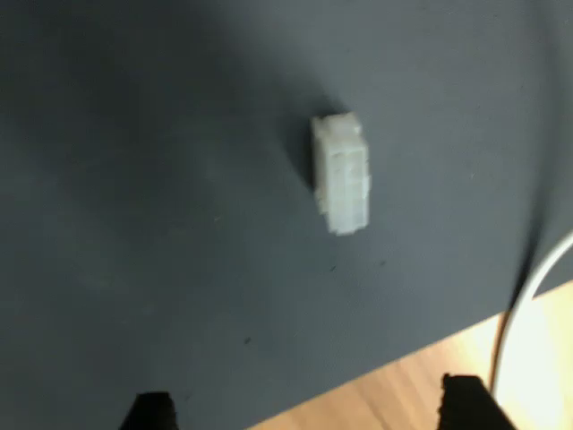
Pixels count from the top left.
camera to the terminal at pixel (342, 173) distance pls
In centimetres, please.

~13.7 cm

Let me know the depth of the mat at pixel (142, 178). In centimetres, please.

~15.6 cm

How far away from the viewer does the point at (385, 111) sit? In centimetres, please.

~15.5 cm

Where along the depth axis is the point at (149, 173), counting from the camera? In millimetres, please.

~156 mm

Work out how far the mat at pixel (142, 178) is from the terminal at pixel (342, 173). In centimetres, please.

~5.9 cm

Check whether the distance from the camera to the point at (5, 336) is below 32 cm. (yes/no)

yes

